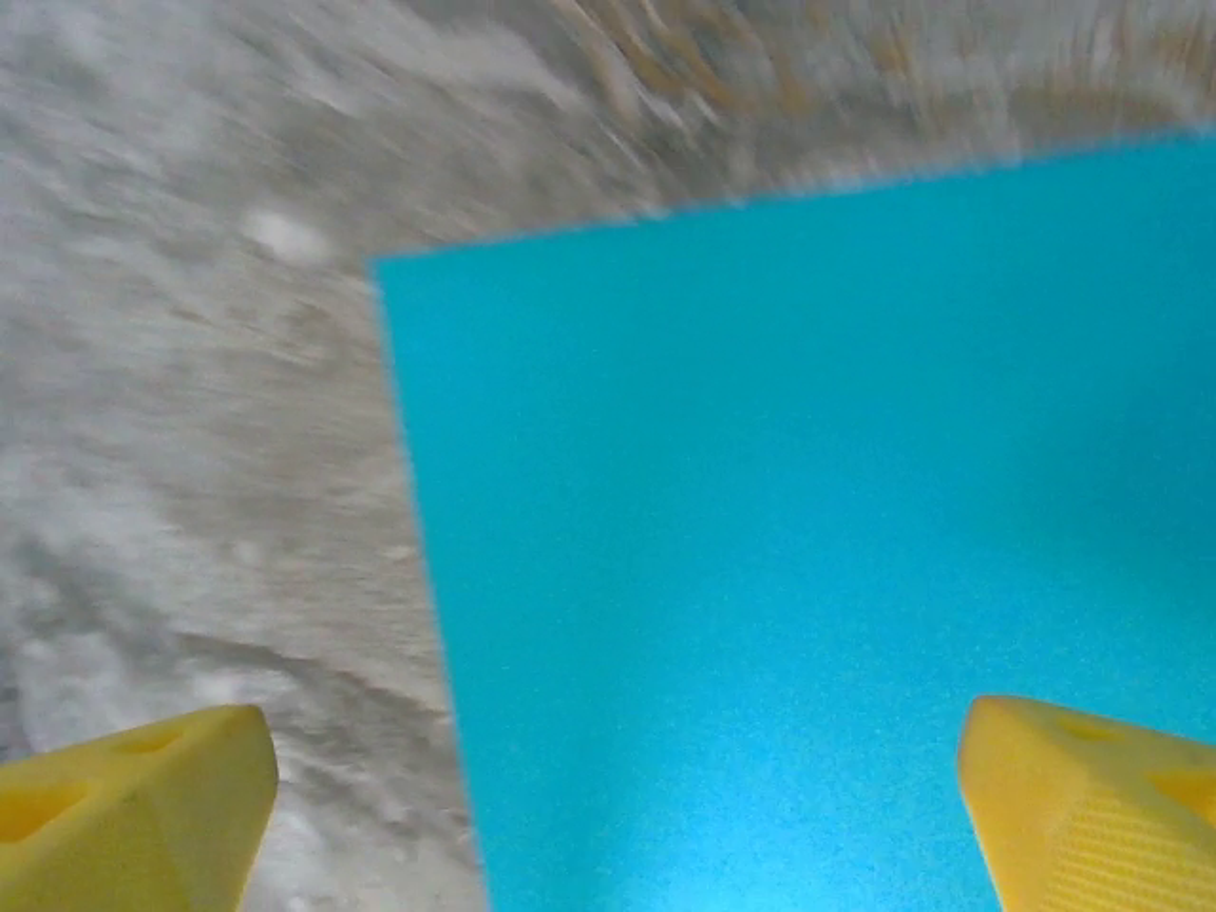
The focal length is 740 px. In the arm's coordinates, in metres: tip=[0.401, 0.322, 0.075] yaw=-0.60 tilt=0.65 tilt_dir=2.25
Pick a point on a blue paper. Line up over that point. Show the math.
Blue paper: at (787, 479)
Where the gripper would land: (796, 578)
Error right in the picture ≈ -0.002 m
Error up in the picture ≈ 0.018 m
Picture right, in the arm's axes = (cos(yaw), sin(yaw)) = (cos(-0.60), sin(-0.60)) = (0.825, -0.565)
Picture up, in the arm's axes = (-sin(yaw), cos(yaw)) = (0.565, 0.825)
Move = error right * picture right + error up * picture up = -0.002 * (0.825, -0.565) + 0.018 * (0.565, 0.825) = (0.009, 0.016) m
Target = tip + move = (0.401, 0.322) + (0.009, 0.016) = (0.410, 0.338) m
Length of the move = sqrt(0.009^2 + 0.016^2) = 0.018 m
Lined up before the move (within 0.02 m)? 0.018 < 0.02, so yes
